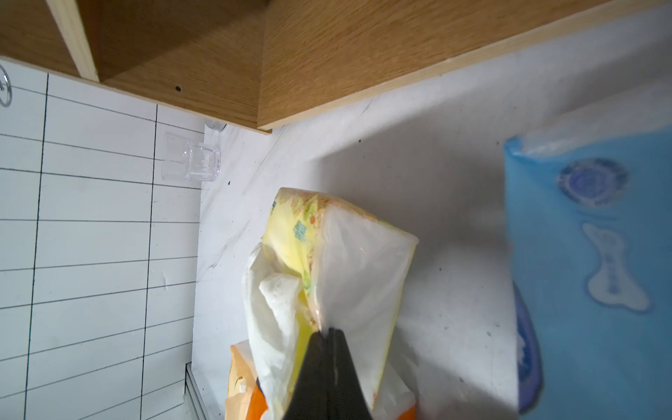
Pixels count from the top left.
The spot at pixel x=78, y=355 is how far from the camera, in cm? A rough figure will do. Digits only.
47
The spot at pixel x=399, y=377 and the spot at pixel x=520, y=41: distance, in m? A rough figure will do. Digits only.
0.18
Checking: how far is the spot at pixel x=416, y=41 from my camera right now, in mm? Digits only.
137
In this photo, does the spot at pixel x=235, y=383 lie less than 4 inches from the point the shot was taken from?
No
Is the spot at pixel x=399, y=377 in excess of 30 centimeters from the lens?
No
